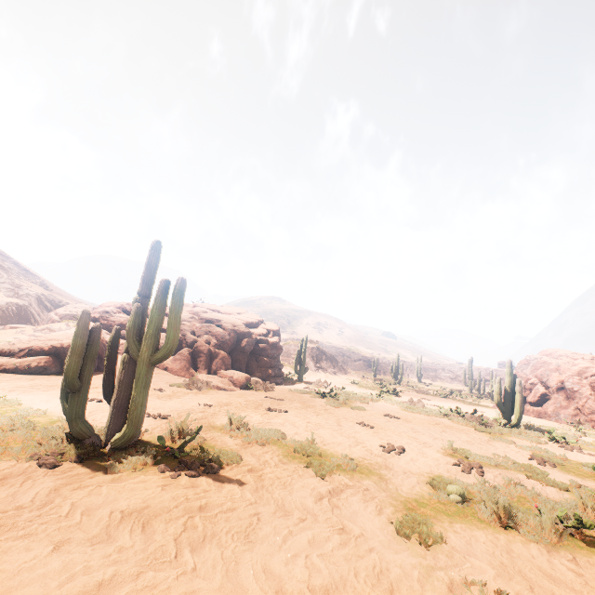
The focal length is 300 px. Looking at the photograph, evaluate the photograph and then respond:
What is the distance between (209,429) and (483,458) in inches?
269

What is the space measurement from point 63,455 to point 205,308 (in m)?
17.5

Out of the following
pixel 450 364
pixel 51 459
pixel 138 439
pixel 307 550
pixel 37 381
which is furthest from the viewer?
pixel 450 364

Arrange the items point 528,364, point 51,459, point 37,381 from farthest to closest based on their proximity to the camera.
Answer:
point 528,364 > point 37,381 > point 51,459

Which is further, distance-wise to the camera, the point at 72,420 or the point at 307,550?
the point at 72,420

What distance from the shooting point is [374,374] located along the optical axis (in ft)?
123

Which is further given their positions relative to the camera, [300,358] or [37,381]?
[300,358]

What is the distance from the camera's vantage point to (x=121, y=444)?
16.2 ft

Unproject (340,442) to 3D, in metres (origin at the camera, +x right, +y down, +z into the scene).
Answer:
(1.08, 3.61, 7.43)

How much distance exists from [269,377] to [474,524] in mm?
14359

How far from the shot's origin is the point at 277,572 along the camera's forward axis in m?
2.80

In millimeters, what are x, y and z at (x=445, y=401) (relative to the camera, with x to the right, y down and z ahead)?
(11386, 7960, 22844)

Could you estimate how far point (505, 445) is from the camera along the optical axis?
948 cm

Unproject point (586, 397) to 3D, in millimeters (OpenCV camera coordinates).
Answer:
(17193, 5952, 17719)

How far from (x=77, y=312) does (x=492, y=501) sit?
45995 mm

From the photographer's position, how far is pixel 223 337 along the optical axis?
16.8 m

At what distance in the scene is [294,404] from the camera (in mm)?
11711

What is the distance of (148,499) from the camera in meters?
3.73

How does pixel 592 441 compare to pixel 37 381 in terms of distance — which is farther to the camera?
pixel 592 441

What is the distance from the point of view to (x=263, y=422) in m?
8.20

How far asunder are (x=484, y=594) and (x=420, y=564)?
59 cm

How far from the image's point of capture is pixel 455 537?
3789mm

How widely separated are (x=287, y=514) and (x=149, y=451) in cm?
263
